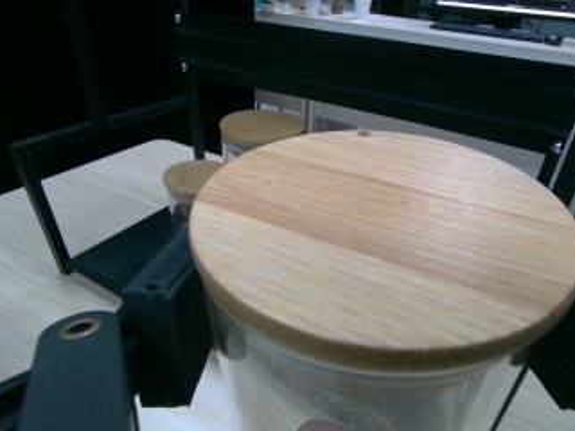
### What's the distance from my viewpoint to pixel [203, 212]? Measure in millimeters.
The camera is 72 millimeters from pixel [203, 212].

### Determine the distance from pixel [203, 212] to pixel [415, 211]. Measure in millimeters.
roughly 39 millimeters

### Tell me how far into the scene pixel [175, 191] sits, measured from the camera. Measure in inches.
14.4 inches, roughly.

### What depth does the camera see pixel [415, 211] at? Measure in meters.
Close to 0.070 meters.

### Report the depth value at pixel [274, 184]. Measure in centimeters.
It's about 7.9 centimeters away.

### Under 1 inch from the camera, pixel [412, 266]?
no

